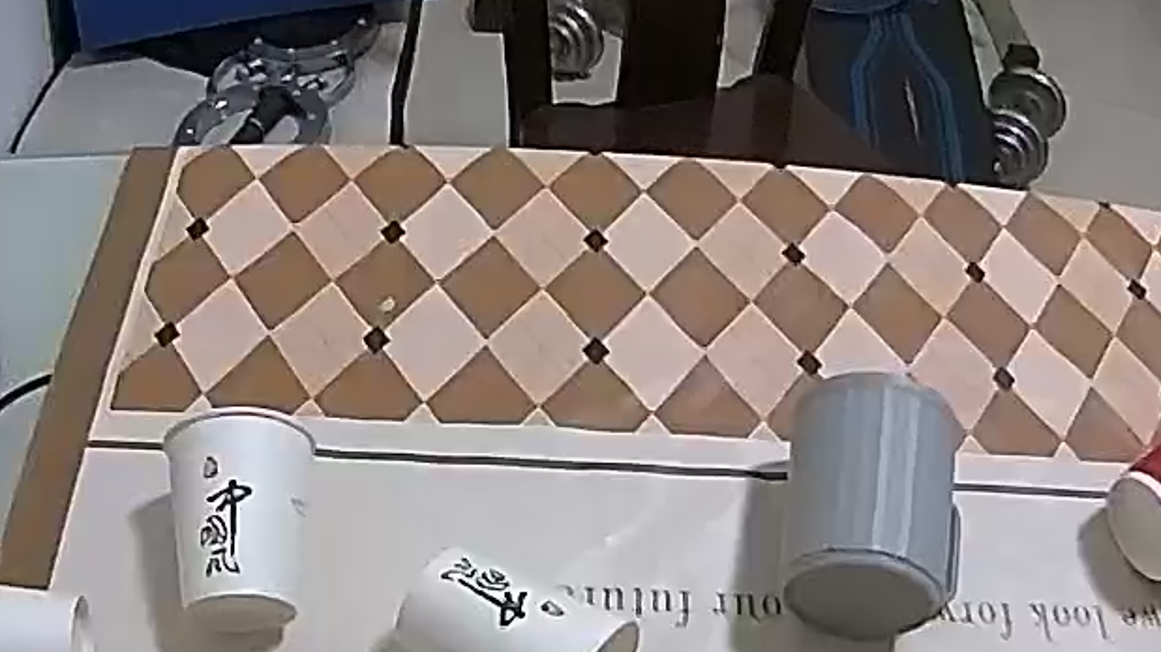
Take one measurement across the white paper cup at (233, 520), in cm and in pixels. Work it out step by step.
Actual size ~ 6.3 cm
Endpoints: (170, 513), (302, 529)
Size in the image = sqrt((302 - 170)**2 + (529 - 513)**2) = 133 px
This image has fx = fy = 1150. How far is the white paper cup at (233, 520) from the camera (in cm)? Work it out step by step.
Distance = focal length * actual size / size in the image = 1150 * 6.3 / 133 = 54.5 cm
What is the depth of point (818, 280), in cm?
67.3
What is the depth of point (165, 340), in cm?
65.2
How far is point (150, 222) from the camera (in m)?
0.705
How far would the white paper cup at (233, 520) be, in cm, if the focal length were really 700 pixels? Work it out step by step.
Distance = focal length * actual size / size in the image = 700 * 6.3 / 133 = 33.2 cm
